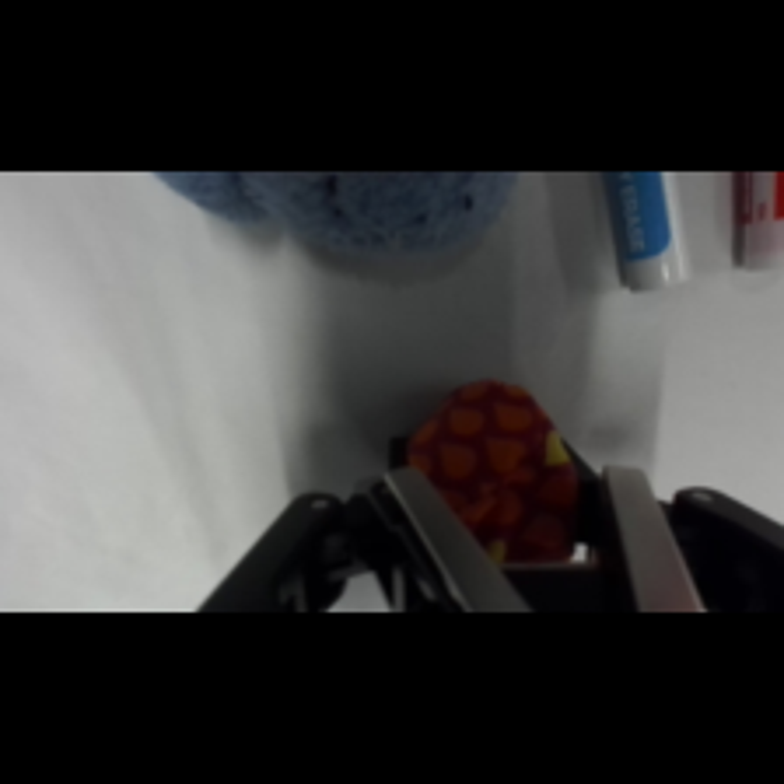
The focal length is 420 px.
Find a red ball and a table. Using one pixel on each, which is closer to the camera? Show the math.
Red ball: pixel (495, 463), depth ≈ 12.1 cm
Table: pixel (159, 386), depth ≈ 15.7 cm
Comparison: 12.1 < 15.7
Answer: red ball
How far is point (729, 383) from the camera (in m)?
0.161
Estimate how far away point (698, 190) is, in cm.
14.3
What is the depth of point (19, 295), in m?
0.148
